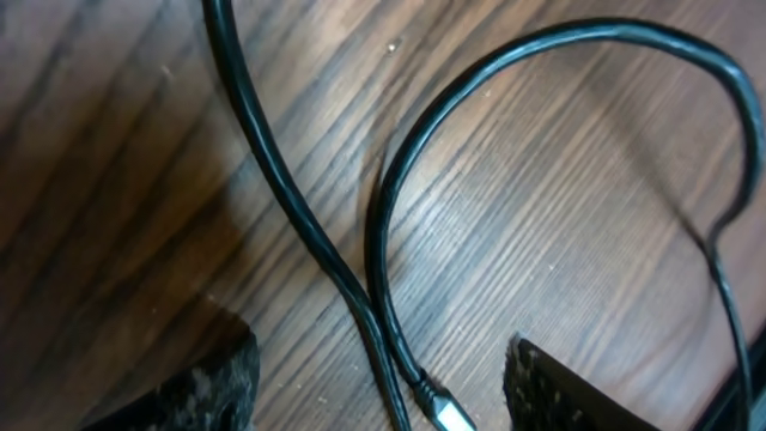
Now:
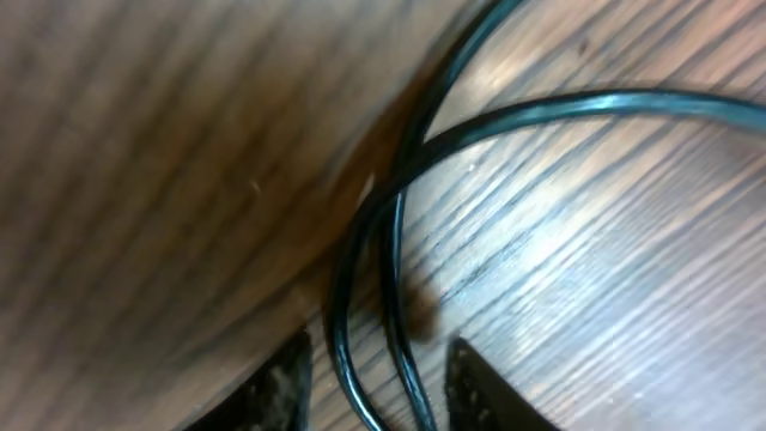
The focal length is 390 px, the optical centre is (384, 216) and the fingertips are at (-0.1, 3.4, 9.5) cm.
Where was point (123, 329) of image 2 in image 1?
[9, 282]
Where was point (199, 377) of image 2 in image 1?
[127, 322]
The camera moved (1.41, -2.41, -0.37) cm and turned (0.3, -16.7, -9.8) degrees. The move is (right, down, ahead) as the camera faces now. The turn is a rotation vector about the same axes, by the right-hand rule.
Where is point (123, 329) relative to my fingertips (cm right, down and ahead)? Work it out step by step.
Match in image 1: (9, 282)
Lens distortion: small
With the camera's turn undone = (9, 282) rotated by (-0.3, 16.7, 9.8) degrees = (179, 227)
Disparity in y = 227 − 329 = -102 px
Pixels from centre = 227 − 216 = 11 px
Depth = (focal length × move down − pixels from centre × move ahead) ÷ disparity = (390 × (-2.41) − 11 × (-0.37)) ÷ (-102) = (-939.9 − (-4.07)) ÷ (-102) = -935.83 ÷ (-102) = 9.2 cm
Right of the camera = (x − centre x) × depth ÷ focal length = (123 − 384) × 9.2 ÷ 390 = -6.2 cm
Down from the camera = (y − centre y) × depth ÷ focal length = (329 − 216) × 9.2 ÷ 390 = 2.7 cm
Offset = (right, down, depth) − fingertips = (-6.2, 2.7, 9.2) − (-0.1, 3.4, 9.5) = (-6.1, -0.7, -0.3) cm
Between the fingers? no
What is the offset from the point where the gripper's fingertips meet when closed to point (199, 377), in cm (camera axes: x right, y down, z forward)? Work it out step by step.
Match in image 1: (127, 322)
Lens distortion: small
With the camera's turn undone = (127, 322) rotated by (-0.3, 16.7, 9.8) degrees = (255, 280)
Disparity in y = 280 − 377 = -97 px
Pixels from centre = 280 − 216 = 64 px
Depth = (focal length × move down − pixels from centre × move ahead) ÷ disparity = (390 × (-2.41) − 64 × (-0.37)) ÷ (-97) = (-939.9 − (-23.68)) ÷ (-97) = -916.22 ÷ (-97) = 9.4 cm
Right of the camera = (x − centre x) × depth ÷ focal length = (199 − 384) × 9.4 ÷ 390 = -4.5 cm
Down from the camera = (y − centre y) × depth ÷ focal length = (377 − 216) × 9.4 ÷ 390 = 3.9 cm
Offset = (right, down, depth) − fingertips = (-4.5, 3.9, 9.4) − (-0.1, 3.4, 9.5) = (-4.4, 0.5, -0.1) cm
Between the fingers? maybe
